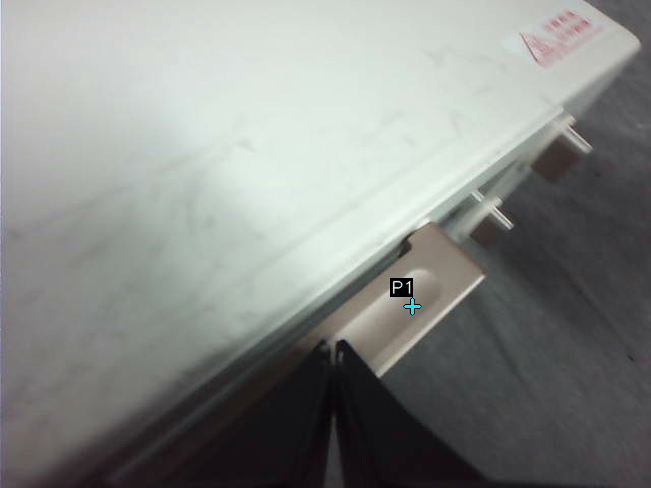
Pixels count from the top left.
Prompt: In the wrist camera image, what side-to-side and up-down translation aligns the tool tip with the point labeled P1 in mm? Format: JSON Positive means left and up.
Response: {"left_mm": -23, "up_mm": 5}

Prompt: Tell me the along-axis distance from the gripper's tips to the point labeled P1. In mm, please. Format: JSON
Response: {"value_mm": 19}

